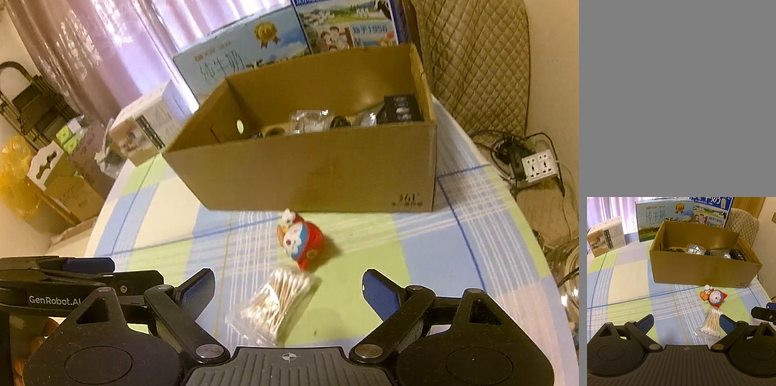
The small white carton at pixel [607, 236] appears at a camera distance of 35 cm.
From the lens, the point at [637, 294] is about 32 cm away.
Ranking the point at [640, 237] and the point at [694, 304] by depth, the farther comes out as the point at [640, 237].
